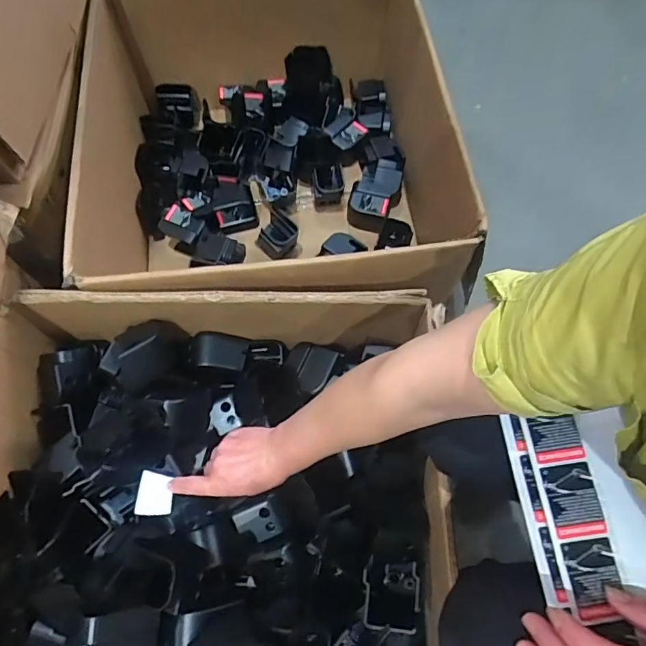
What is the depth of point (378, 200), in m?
0.900
